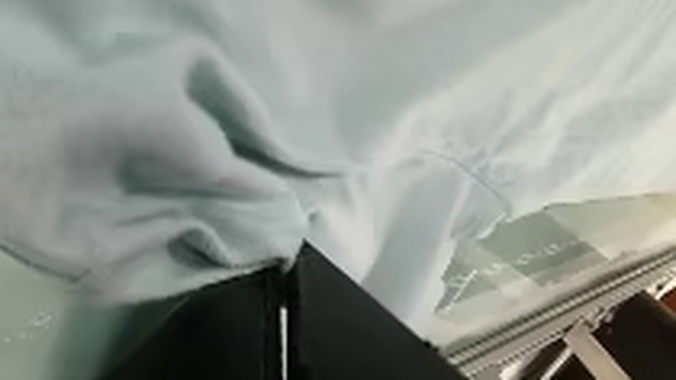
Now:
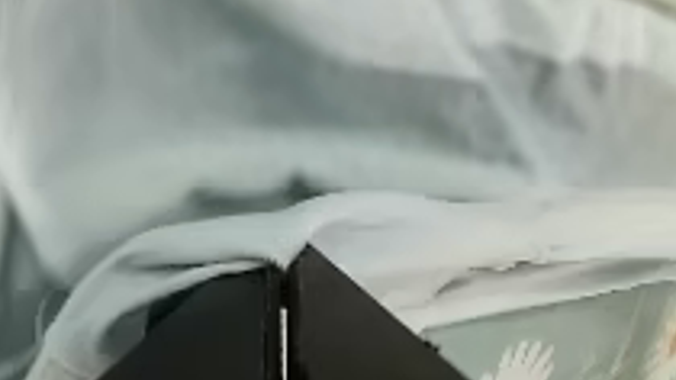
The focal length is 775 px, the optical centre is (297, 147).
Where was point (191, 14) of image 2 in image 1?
out of view
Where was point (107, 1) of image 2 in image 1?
out of view
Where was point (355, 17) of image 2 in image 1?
out of view
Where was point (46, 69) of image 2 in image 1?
out of view
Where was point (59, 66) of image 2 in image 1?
out of view
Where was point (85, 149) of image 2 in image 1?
out of view
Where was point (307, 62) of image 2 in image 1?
out of view
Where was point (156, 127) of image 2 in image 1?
out of view
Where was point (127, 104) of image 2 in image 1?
out of view
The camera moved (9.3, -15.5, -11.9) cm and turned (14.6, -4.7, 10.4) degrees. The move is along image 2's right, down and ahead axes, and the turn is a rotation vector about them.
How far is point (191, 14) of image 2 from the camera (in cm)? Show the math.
In image 1: out of view, so can't triangulate
Estimated depth ≈ 24.6 cm
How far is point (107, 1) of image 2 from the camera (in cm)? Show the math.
In image 1: out of view, so can't triangulate
Estimated depth ≈ 22.5 cm
